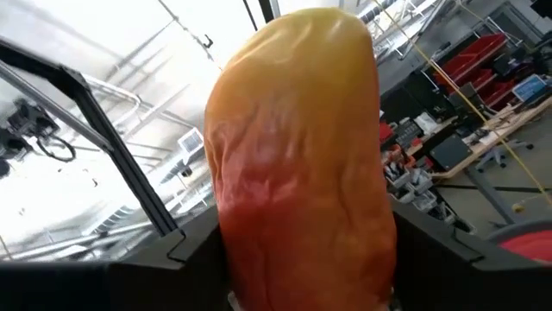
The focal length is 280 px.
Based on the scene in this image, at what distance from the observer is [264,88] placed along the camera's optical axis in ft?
0.230

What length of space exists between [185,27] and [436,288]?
3299 millimetres

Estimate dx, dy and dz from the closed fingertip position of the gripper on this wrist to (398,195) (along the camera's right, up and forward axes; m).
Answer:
(0.969, -0.286, 2.112)

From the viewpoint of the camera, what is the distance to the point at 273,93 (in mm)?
69

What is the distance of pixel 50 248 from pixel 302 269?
5.179 meters

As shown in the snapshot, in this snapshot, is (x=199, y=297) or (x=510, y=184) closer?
(x=199, y=297)

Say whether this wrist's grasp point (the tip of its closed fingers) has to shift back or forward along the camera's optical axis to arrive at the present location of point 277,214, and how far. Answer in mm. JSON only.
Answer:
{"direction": "back", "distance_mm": 39}

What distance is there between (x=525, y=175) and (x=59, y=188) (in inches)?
213.98

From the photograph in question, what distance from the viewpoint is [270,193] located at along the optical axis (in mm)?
70

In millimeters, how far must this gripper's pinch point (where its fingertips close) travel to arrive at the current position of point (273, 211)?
41

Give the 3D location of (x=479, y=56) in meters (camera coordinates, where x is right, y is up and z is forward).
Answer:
(3.236, 1.612, 4.395)

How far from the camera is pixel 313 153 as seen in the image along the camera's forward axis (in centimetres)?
6.8

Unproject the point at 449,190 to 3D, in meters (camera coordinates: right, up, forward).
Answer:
(2.209, -0.419, 3.520)

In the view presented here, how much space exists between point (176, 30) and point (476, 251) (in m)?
3.334

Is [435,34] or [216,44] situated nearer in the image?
[216,44]

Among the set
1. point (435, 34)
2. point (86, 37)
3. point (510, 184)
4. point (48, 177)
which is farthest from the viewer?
point (435, 34)

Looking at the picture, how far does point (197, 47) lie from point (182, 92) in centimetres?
71.7

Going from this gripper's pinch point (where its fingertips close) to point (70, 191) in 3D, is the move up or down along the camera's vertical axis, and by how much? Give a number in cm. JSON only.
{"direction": "down", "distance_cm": 43.4}

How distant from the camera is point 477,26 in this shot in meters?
4.724

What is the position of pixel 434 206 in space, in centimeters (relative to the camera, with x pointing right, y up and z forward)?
(119.0, -36.5, 208.5)

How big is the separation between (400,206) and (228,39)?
3.760 metres

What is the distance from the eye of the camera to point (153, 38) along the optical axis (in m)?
2.819

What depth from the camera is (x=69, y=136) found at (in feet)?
10.142

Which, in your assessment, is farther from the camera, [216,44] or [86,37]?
[216,44]

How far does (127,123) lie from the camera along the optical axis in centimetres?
359.4

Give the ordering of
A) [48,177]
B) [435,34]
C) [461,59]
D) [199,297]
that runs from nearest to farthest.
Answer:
[199,297] → [48,177] → [461,59] → [435,34]

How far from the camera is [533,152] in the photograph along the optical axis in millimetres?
3197
